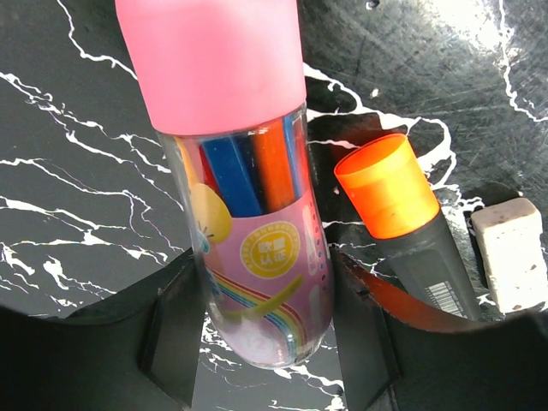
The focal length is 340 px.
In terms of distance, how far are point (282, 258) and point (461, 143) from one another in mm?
76

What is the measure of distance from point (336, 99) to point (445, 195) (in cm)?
5.9

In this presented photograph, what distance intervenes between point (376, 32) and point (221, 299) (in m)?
0.097

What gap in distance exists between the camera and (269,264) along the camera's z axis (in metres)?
0.100

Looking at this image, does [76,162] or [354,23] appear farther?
[76,162]

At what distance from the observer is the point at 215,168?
3.41 inches

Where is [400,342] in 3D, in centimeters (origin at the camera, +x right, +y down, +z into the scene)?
(2.5, 2.7, 6.7)

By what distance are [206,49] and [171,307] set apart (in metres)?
0.064

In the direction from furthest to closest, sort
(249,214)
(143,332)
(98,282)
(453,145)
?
(98,282), (453,145), (249,214), (143,332)

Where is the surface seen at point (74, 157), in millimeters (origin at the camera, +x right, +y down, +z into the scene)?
(-79, -20, 131)

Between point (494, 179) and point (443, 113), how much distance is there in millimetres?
36

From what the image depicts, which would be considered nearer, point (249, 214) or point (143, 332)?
point (143, 332)

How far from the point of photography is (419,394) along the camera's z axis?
6.3 centimetres

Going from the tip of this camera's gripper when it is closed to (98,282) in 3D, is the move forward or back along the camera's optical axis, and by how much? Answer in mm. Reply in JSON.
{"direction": "forward", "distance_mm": 23}

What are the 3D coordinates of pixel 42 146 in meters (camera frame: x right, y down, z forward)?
(-0.091, -0.024, 0.129)

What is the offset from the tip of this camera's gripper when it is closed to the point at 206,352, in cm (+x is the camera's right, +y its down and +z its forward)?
(-4.0, 6.9, 5.5)

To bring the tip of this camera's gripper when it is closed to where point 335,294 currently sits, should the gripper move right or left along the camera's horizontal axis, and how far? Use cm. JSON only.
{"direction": "right", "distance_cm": 2.5}

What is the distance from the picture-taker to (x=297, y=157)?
95 millimetres

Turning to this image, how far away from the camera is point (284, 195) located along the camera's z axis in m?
0.095

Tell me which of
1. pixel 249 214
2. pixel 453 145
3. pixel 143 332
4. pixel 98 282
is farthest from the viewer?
pixel 98 282

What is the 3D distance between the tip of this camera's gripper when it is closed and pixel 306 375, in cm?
10.9

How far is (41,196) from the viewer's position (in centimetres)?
14.3

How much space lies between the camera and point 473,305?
150 millimetres

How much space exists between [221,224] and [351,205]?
6.2 centimetres

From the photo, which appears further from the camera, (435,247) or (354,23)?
(435,247)

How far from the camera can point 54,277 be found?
0.568 feet

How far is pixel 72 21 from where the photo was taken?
0.103 metres
